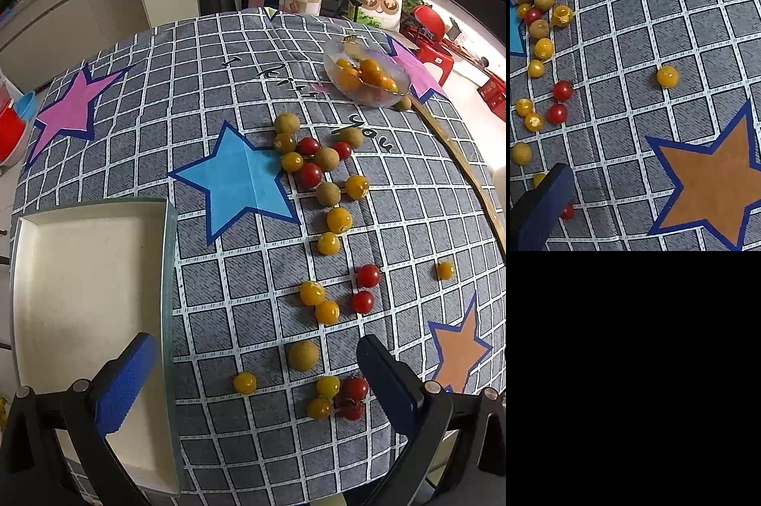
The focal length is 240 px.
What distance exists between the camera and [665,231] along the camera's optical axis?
23.2 cm

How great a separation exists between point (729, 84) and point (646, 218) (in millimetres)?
162

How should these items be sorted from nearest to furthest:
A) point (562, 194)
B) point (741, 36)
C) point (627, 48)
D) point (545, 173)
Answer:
point (562, 194) → point (741, 36) → point (627, 48) → point (545, 173)

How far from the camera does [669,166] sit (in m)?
0.231

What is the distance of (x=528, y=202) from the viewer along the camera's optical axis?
0.083 m

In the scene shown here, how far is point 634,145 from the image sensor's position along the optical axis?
239mm

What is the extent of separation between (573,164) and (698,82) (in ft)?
0.524

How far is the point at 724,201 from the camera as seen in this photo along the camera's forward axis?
0.217 m

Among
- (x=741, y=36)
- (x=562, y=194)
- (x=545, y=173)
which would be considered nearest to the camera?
(x=562, y=194)

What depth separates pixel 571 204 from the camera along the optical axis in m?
0.259

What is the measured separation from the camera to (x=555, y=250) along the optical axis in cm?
27.1

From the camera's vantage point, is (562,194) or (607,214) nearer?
(562,194)

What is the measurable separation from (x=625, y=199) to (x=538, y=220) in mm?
168

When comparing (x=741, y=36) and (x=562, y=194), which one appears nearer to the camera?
(x=562, y=194)

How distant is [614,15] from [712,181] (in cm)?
20.4

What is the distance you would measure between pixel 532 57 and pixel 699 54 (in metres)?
0.202

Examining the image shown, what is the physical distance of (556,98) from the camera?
24.6cm

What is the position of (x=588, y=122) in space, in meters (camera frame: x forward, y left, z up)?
(0.251, 0.051, 0.003)

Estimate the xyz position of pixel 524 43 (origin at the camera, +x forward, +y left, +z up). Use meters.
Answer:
(0.274, 0.149, 0.100)

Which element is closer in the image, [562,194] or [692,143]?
[562,194]

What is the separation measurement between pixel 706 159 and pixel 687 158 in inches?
0.74

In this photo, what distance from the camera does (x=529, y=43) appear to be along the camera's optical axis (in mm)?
272

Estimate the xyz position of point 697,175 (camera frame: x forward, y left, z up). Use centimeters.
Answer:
(22.4, -5.9, -5.0)
